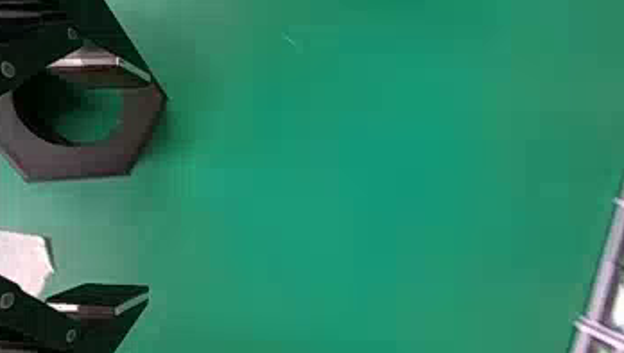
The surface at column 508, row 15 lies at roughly 387 mm from the camera.
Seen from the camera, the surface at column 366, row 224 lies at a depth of 358 mm.
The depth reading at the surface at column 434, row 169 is 377 mm.
